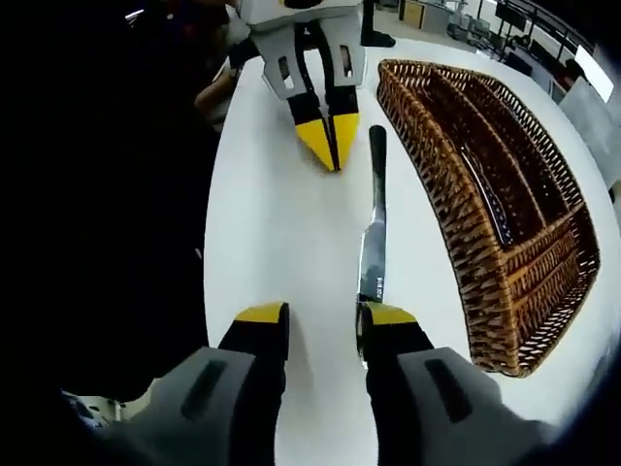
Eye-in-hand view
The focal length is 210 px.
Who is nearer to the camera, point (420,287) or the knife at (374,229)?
point (420,287)
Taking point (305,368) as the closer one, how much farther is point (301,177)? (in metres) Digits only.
0.069
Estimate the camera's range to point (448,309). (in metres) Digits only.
0.124
